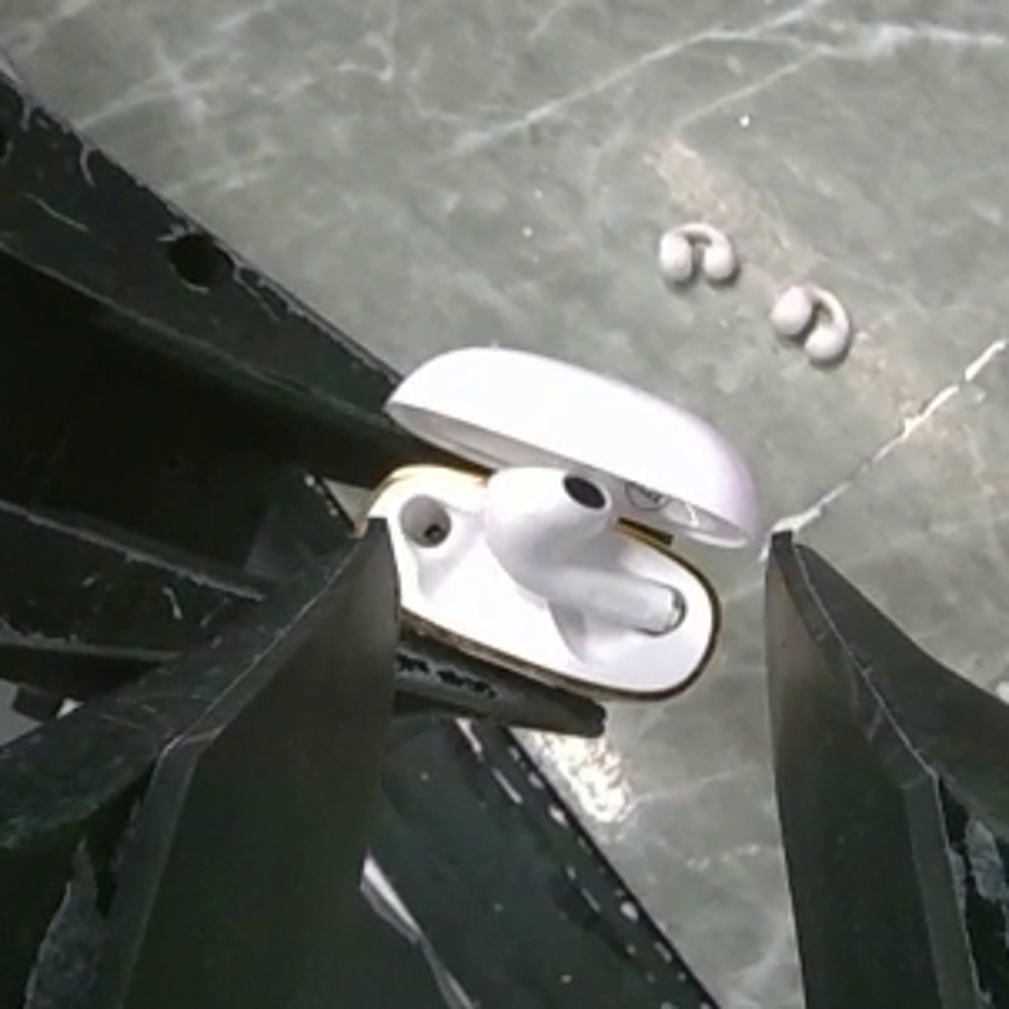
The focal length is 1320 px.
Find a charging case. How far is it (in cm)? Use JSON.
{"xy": [486, 405], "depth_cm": 17.5}
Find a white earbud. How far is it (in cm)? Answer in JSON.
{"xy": [552, 539], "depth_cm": 18.0}
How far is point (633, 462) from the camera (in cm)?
17.0
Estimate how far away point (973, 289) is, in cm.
44.8
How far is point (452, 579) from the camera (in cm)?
18.4
